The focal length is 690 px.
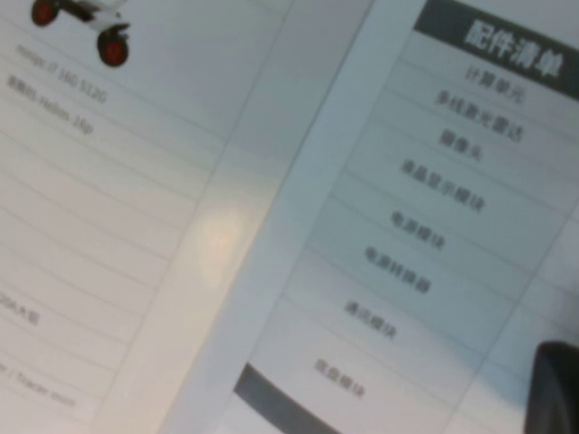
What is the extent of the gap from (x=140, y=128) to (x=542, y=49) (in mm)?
85

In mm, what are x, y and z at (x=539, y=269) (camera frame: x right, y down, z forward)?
(42, 9, 116)

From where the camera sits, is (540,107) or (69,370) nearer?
(540,107)

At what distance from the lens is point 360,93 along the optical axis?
5.28 inches

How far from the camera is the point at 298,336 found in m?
0.143

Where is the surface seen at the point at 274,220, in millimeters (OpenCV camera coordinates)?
(-3, 1, 144)

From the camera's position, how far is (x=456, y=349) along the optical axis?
12.4 cm

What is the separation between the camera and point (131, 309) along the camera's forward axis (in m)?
0.159

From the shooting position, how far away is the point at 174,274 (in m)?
0.154

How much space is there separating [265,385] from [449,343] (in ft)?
0.142

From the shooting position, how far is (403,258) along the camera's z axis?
0.418ft

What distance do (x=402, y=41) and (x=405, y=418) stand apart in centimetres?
7.2

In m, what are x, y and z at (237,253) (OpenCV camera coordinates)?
(-0.011, 0.008, 0.149)

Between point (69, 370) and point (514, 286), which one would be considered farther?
point (69, 370)

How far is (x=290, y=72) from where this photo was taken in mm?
140

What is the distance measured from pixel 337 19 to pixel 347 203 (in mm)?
36

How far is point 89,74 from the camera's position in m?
0.154

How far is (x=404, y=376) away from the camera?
0.131m

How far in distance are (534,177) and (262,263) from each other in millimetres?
58

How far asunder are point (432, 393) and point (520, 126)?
51 millimetres
